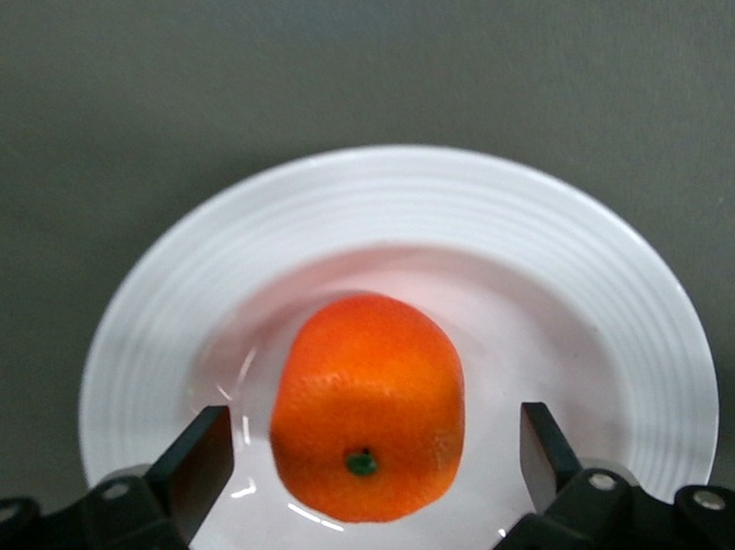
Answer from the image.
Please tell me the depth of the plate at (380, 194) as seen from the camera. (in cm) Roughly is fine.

15 cm

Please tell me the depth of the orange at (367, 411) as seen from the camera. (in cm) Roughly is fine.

13 cm

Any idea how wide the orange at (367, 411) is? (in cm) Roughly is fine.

6 cm

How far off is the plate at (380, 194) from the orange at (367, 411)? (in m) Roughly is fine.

0.06 m

